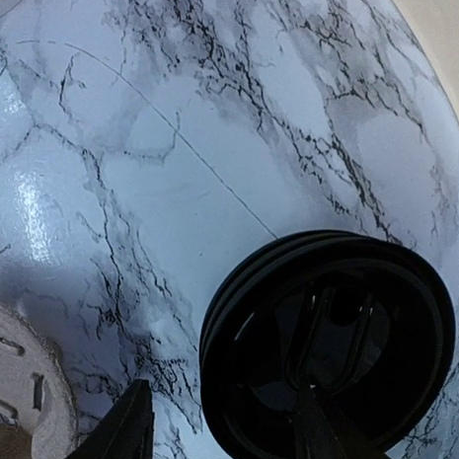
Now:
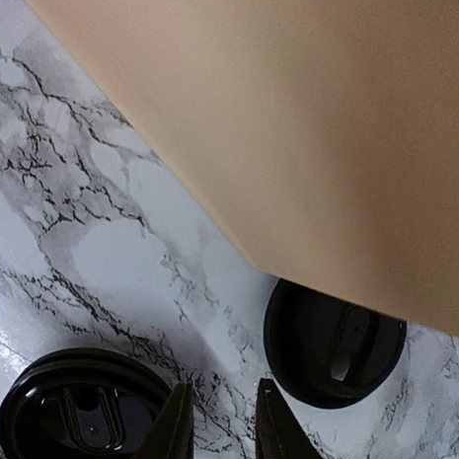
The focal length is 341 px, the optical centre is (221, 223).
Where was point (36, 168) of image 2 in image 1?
[335, 40]
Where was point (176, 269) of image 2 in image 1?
[439, 183]
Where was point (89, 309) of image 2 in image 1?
[359, 190]
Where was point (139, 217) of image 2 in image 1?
[420, 124]
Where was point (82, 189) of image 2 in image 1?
[377, 77]
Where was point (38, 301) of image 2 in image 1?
[307, 162]
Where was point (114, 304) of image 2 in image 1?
[382, 194]
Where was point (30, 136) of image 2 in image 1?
[331, 13]
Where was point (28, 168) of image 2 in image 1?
[326, 36]
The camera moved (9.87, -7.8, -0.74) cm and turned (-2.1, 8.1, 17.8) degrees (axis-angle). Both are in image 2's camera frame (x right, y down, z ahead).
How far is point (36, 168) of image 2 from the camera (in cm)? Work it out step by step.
Same point in image 1: (335, 40)
Lens distortion: too large to triangulate
Depth ≈ 15.4 cm
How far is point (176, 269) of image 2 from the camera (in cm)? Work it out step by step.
Same point in image 1: (439, 183)
Lens distortion: too large to triangulate
Depth ≈ 16.7 cm
